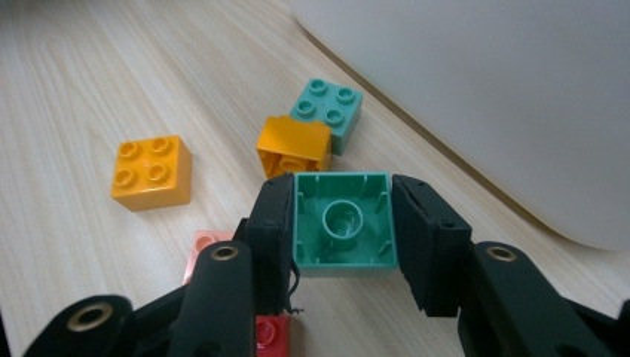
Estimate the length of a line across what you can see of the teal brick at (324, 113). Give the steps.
Real size ≈ 3.2 cm
Edges: (298, 101), (353, 126)
Size in pixels = √((353 − 298)² + (126 − 101)²) = 60 px
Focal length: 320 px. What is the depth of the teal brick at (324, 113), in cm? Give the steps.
Distance = focal length × real size ÷ size in pixels = 320 × 3.2 ÷ 60 = 17.1 cm
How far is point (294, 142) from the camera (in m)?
0.147
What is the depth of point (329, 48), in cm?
20.3
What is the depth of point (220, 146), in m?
0.185
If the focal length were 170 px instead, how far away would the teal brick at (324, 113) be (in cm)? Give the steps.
Distance = focal length × real size ÷ size in pixels = 170 × 3.2 ÷ 60 = 9.1 cm
